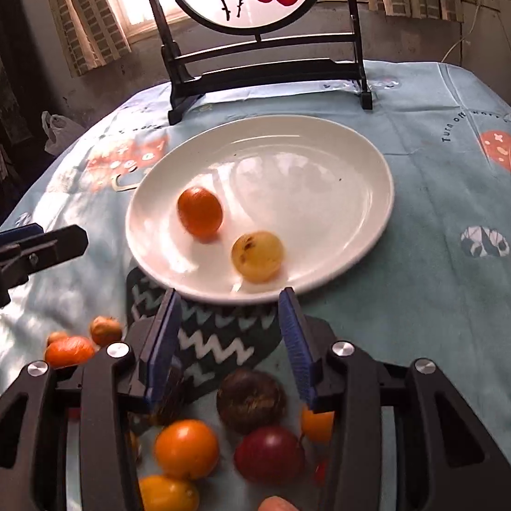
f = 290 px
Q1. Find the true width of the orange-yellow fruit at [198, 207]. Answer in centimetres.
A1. approximately 4 cm

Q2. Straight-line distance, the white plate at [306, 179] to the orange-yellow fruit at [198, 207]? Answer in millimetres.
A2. approximately 120 mm

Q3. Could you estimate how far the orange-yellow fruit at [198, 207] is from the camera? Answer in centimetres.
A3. approximately 24 cm

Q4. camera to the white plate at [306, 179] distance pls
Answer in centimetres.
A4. approximately 29 cm

